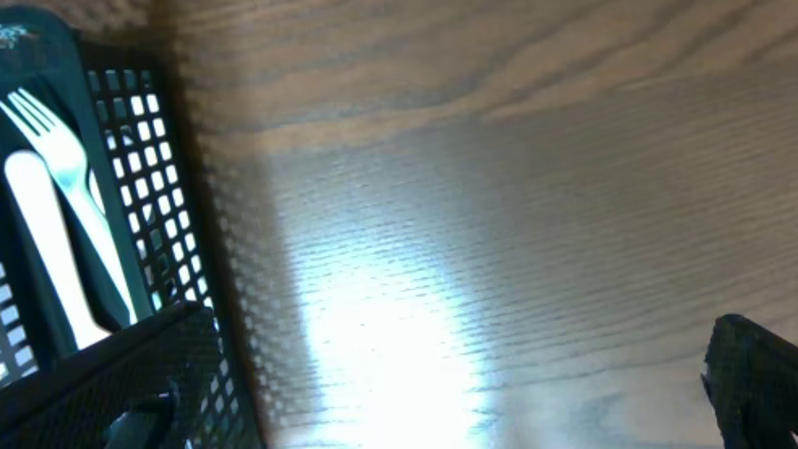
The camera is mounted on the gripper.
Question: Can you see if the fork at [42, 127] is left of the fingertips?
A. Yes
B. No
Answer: A. Yes

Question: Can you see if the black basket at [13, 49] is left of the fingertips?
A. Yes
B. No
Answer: A. Yes

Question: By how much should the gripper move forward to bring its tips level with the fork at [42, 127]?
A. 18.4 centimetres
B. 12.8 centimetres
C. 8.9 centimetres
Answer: A. 18.4 centimetres

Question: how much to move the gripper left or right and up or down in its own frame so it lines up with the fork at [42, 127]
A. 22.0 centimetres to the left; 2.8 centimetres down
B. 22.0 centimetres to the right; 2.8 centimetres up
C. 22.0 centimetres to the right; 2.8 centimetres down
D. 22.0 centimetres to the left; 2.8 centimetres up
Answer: A. 22.0 centimetres to the left; 2.8 centimetres down

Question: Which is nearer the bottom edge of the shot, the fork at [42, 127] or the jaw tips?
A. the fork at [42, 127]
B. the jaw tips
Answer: B. the jaw tips

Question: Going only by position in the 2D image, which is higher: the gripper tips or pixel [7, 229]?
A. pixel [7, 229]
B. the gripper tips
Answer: A. pixel [7, 229]

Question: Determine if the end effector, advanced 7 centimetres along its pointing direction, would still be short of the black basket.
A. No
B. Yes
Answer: B. Yes

